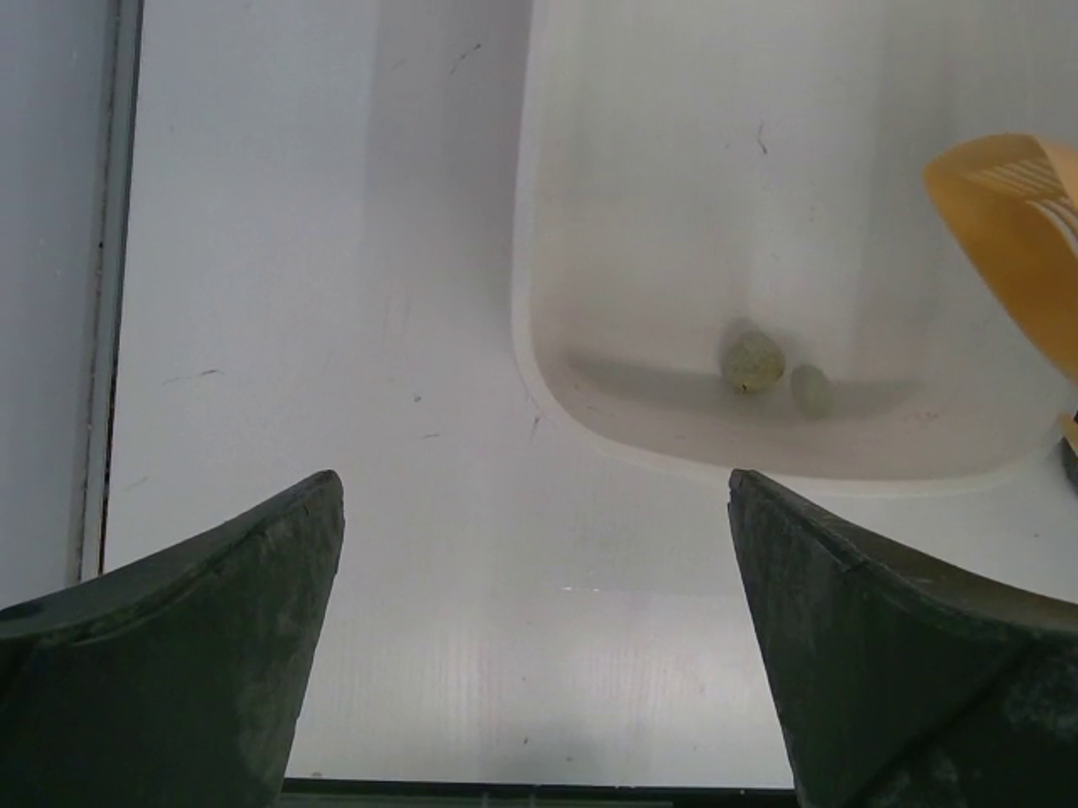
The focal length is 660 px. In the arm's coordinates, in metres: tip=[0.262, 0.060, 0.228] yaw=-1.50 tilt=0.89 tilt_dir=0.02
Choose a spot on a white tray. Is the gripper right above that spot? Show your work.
White tray: at (725, 152)
Where the gripper would land: (515, 444)
Error right in the image: about 0.118 m
Error up in the image: about 0.163 m
Image right, in the arm's axes = (cos(yaw), sin(yaw)) = (cos(-1.50), sin(-1.50)) = (0.071, -0.997)
Image up, in the arm's axes = (-sin(yaw), cos(yaw)) = (0.997, 0.071)
Move = error right * image right + error up * image up = 0.118 * (0.071, -0.997) + 0.163 * (0.997, 0.071) = (0.171, -0.106) m
Target = tip + move = (0.262, 0.060) + (0.171, -0.106) = (0.433, -0.046) m
Length of the move = sqrt(0.171^2 + (-0.106)^2) = 0.201 m
Lined up (within 0.02 m)? 0.201 >= 0.02, so no
